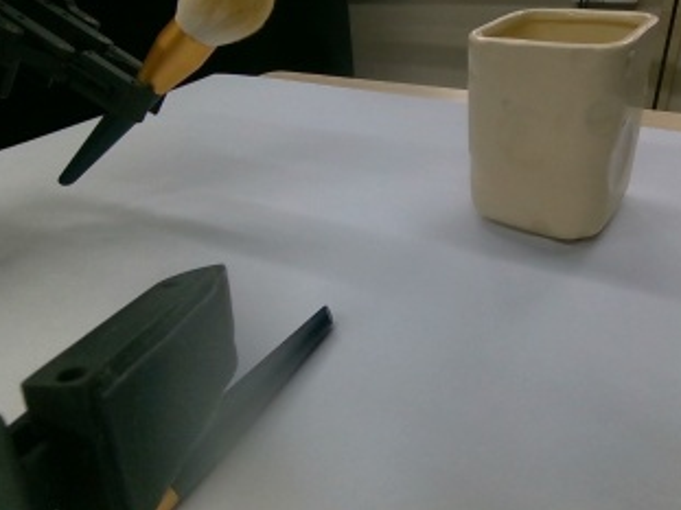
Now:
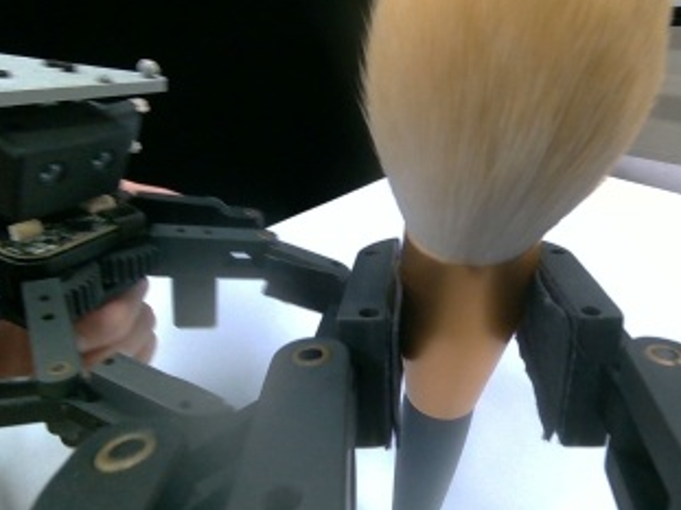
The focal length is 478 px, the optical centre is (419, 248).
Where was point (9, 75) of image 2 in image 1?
out of view
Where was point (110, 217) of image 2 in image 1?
out of view
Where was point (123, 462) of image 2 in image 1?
on the gripper
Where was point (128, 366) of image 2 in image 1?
out of view
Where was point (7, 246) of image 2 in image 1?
out of view
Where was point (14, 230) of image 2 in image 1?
out of view
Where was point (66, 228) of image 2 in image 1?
out of view
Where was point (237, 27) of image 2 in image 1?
out of view
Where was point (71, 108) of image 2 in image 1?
out of view
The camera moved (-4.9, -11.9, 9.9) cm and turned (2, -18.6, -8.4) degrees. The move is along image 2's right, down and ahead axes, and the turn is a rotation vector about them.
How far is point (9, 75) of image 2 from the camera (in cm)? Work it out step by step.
Match in image 1: out of view, so can't triangulate
Depth ≈ 15.2 cm
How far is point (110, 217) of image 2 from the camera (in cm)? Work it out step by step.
Match in image 1: out of view, so can't triangulate
Depth ≈ 18.0 cm
